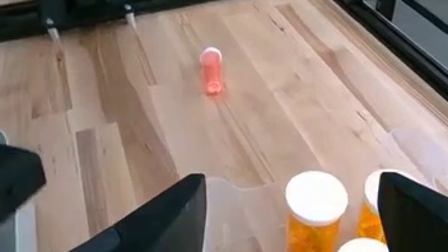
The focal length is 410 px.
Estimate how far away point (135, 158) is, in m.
0.415
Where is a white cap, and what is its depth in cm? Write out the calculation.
Pixel: (315, 190)
Endpoints: (290, 210), (343, 184)
Size in the image = √((343 − 290)² + (210 − 184)²) = 59 px
Real size ≈ 4.5 cm
Distance from the camera = focal length × real size ÷ size in the image = 410 × 4.5 ÷ 59 = 31.3 cm
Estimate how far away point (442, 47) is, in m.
2.158
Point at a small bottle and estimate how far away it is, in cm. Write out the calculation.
Pixel: (213, 55)
Endpoints: (210, 47), (213, 94)
Size in the image = √((213 − 210)² + (94 − 47)²) = 47 px
Real size ≈ 6.0 cm
Distance from the camera = focal length × real size ÷ size in the image = 410 × 6.0 ÷ 47 = 52.3 cm
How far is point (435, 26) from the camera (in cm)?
230.8
